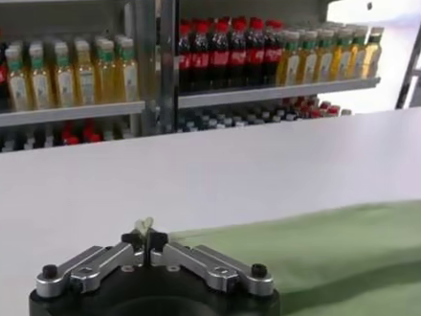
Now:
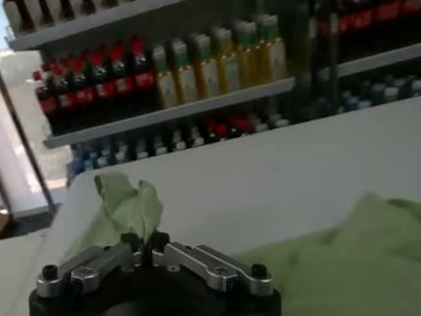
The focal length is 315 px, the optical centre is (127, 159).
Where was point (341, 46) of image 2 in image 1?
[181, 81]
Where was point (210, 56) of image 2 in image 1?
[67, 66]
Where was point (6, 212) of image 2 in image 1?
out of view
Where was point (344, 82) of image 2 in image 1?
[189, 114]
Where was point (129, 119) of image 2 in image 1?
out of view
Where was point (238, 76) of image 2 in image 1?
[94, 90]
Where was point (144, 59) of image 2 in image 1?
out of view
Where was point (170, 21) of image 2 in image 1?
[38, 23]
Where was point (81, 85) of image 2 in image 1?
out of view
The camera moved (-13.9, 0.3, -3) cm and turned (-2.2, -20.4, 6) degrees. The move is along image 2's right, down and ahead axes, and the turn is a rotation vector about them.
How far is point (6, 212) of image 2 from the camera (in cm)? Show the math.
Same point in image 1: out of view, so can't triangulate
Depth by eye: about 213.5 cm
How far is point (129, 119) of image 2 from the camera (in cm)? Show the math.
Same point in image 1: out of view, so can't triangulate
Depth by eye: about 110.3 cm
